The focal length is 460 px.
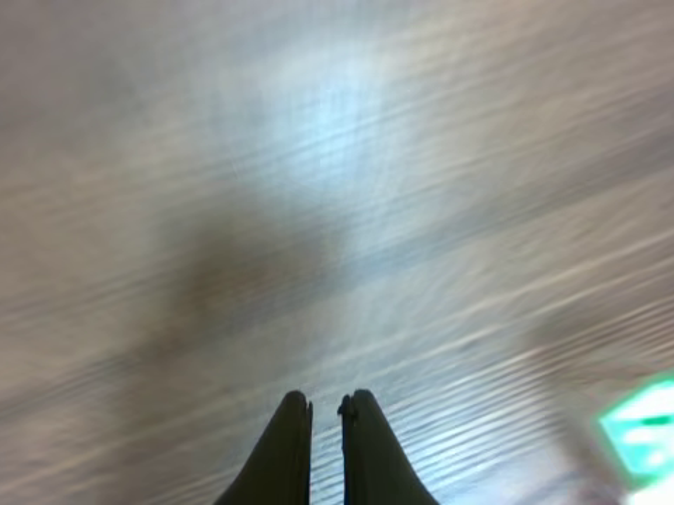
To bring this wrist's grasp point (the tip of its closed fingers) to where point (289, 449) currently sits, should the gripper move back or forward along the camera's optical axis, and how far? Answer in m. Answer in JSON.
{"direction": "back", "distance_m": 0.027}

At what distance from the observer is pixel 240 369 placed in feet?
0.495

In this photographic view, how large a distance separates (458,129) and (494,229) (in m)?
0.036

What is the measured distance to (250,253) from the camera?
0.489 ft

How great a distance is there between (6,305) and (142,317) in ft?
0.142

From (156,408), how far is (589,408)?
5.94 inches

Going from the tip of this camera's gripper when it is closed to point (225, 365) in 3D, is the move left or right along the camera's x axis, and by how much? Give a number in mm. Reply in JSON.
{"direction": "left", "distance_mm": 33}

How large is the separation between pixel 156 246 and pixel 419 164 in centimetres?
9.0

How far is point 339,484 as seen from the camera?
0.157 metres

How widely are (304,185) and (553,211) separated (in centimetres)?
8.6

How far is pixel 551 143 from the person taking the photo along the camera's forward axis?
6.19 inches

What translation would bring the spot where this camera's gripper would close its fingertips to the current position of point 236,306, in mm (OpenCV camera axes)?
(-29, -16, 54)

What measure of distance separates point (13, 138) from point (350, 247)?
0.369 ft

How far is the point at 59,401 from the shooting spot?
5.71 inches

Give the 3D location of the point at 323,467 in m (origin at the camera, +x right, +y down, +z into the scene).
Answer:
(-0.005, 0.074, 0.156)

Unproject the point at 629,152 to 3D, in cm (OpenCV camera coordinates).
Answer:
(10.1, -3.5, 16.0)

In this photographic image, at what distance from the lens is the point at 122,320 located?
0.146 meters

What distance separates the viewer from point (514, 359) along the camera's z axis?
16.1 centimetres

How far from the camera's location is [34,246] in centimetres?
14.2

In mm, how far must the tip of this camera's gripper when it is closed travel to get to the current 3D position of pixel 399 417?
71

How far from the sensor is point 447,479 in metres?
0.161

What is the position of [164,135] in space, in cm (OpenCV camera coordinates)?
(-5.5, -3.7, 14.4)
